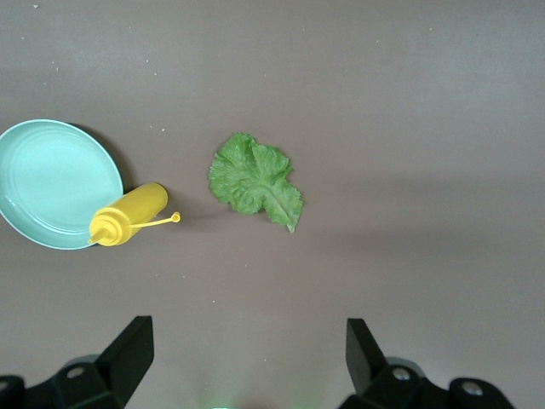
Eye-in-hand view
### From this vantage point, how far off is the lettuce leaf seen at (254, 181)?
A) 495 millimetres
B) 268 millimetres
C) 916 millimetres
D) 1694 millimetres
A

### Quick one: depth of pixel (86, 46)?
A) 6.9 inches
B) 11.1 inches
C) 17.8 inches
C

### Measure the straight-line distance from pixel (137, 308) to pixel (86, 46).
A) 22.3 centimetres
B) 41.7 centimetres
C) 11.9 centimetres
B

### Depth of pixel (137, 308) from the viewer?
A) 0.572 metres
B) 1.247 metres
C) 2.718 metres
A

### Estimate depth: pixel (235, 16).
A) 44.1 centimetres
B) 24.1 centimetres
A

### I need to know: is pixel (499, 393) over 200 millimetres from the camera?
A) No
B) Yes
A

